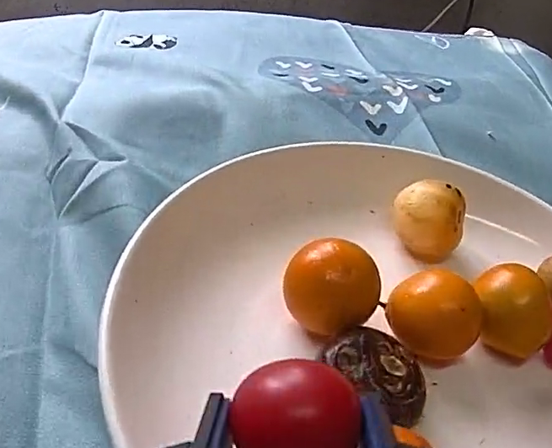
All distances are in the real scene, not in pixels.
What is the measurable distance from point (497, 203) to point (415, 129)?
0.090 metres

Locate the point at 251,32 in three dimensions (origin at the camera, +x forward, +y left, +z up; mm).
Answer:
(463, 23, 180)

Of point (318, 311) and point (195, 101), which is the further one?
point (195, 101)

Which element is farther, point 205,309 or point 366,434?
point 205,309

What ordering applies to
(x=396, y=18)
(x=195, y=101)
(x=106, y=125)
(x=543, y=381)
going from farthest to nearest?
1. (x=396, y=18)
2. (x=195, y=101)
3. (x=106, y=125)
4. (x=543, y=381)

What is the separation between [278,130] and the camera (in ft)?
1.025

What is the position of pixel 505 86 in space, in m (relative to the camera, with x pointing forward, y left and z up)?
(0.445, -0.214, 0.135)

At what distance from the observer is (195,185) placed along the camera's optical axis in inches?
8.84

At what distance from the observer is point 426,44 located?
522mm

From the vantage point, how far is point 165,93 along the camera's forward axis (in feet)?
1.093

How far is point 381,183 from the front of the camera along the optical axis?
274 millimetres

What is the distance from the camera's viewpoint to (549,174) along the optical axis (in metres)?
0.330

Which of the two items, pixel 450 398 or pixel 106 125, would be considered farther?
pixel 106 125

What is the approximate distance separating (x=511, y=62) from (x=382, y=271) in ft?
1.306

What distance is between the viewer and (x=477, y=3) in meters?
1.008

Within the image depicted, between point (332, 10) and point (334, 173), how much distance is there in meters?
0.844

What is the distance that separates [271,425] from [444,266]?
0.170m

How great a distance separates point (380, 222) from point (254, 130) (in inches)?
3.90

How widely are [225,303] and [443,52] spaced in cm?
41.3

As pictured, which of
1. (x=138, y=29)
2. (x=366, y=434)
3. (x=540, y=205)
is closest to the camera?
(x=366, y=434)

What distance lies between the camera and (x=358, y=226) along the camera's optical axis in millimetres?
259

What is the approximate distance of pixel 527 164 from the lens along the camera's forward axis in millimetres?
332

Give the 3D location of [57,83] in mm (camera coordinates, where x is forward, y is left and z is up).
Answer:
(343, 158, 104)
